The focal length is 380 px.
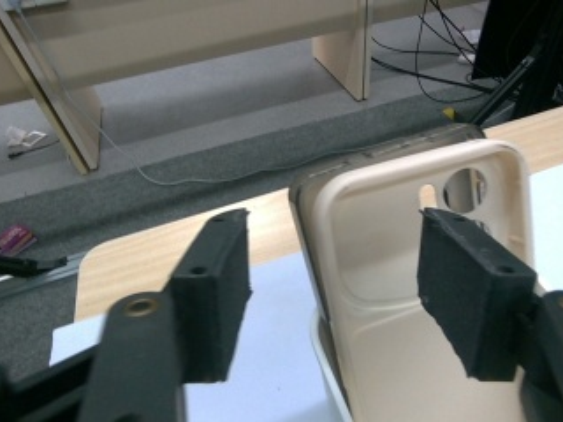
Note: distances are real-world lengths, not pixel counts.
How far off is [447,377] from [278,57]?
2220 millimetres

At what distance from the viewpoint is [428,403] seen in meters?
0.154

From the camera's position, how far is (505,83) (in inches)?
51.28

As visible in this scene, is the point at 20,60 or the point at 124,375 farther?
the point at 20,60

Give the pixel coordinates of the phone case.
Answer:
[387,264]

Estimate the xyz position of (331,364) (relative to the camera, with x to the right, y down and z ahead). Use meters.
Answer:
(0.019, 0.058, 0.141)

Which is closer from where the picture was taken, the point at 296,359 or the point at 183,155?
the point at 296,359

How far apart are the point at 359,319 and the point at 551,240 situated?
21.9cm

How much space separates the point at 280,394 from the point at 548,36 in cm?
146.1

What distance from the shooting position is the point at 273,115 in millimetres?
1718

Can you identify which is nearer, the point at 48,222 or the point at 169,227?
the point at 169,227

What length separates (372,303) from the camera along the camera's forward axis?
0.465 ft

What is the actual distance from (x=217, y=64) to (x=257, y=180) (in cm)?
109.3

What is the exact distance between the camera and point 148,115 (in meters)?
1.848

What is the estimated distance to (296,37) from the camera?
4.809 feet

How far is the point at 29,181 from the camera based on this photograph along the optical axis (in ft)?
5.106

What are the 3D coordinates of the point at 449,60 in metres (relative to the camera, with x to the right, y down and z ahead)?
(0.870, -0.778, 1.913)

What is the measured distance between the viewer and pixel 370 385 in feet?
0.485
